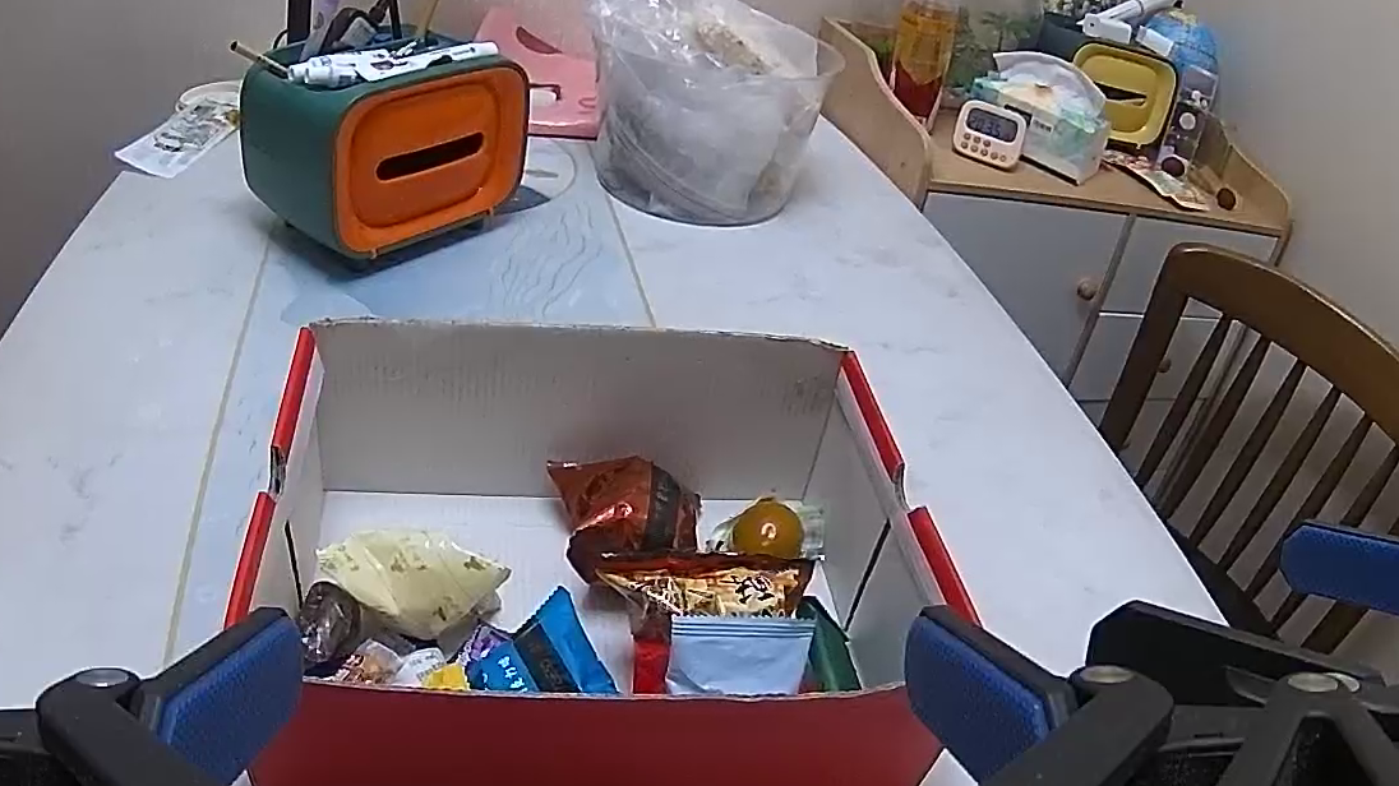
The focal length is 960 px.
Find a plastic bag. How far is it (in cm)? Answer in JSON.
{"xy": [705, 100], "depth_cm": 76.7}
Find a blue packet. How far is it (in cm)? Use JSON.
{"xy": [545, 662], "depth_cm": 38.4}
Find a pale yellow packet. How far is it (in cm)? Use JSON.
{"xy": [411, 579], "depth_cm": 40.1}
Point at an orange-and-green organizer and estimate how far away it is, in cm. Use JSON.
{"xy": [387, 158], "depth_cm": 65.5}
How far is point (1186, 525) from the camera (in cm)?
105.4
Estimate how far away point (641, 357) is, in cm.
48.1
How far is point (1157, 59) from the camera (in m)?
1.035
